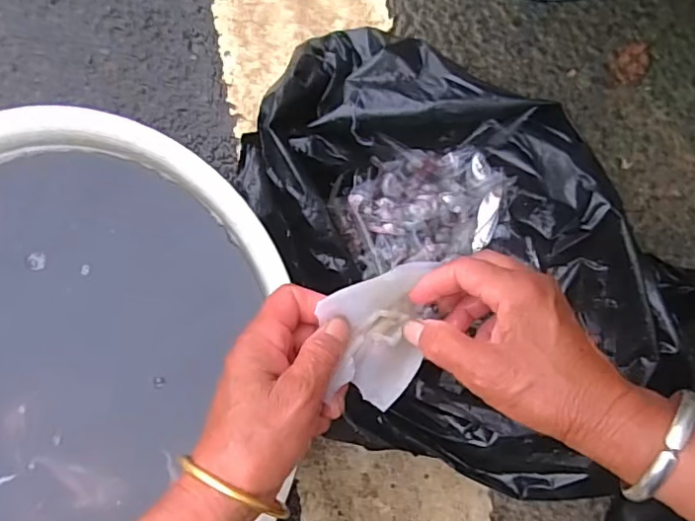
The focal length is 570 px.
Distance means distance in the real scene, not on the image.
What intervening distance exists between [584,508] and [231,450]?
31.5 centimetres

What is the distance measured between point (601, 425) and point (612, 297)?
0.14 m

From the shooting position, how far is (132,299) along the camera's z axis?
40.6cm

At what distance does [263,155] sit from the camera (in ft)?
1.38

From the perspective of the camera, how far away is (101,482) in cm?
39.0

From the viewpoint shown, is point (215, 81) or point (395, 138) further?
point (215, 81)

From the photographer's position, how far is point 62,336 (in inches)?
15.80

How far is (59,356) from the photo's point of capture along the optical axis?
0.40 m

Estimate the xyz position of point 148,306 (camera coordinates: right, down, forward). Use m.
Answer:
(-0.144, 0.033, 0.410)

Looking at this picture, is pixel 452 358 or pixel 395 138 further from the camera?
pixel 395 138

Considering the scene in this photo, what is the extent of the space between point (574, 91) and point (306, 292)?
0.30 metres

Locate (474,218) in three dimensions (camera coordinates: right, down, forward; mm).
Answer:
(99, -33, 444)

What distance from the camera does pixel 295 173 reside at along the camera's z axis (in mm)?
402

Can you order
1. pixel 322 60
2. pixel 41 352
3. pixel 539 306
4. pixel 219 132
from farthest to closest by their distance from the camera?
pixel 219 132 > pixel 322 60 > pixel 41 352 > pixel 539 306

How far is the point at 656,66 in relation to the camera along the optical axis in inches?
18.08

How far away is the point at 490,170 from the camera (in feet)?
1.49

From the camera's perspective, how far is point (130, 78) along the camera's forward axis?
50.5 centimetres

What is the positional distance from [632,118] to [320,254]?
0.28 m

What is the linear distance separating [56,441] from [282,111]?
280mm

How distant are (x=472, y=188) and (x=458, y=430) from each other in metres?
0.19

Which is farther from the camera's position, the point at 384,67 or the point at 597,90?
the point at 597,90

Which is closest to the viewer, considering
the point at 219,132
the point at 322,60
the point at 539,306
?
the point at 539,306

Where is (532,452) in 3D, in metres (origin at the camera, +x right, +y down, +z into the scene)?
(0.118, 0.122, 0.361)
